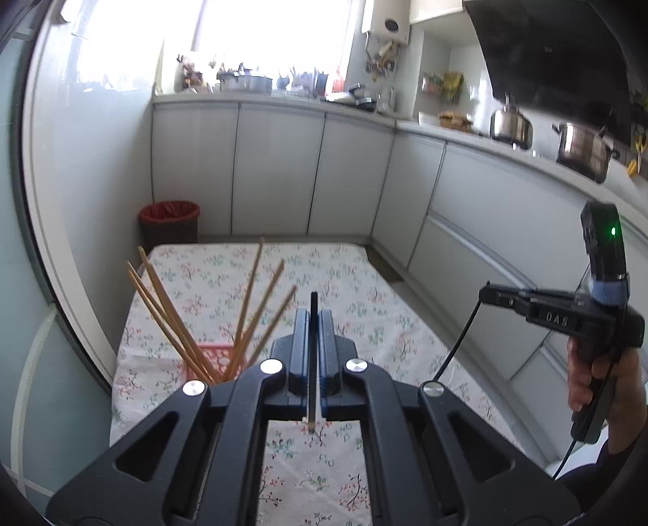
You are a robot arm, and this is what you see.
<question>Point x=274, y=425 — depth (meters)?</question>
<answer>0.280 m</answer>
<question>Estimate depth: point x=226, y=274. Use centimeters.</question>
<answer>55.0 cm</answer>
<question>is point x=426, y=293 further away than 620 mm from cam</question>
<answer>Yes</answer>
